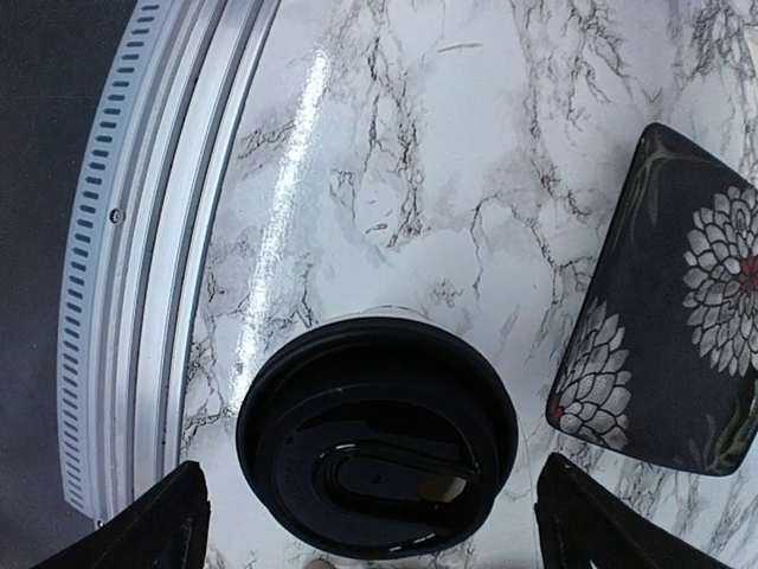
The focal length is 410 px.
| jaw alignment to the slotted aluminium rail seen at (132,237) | Left 163 millimeters, up 7 millimeters. |
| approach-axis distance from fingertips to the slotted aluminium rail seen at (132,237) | 174 millimeters. |
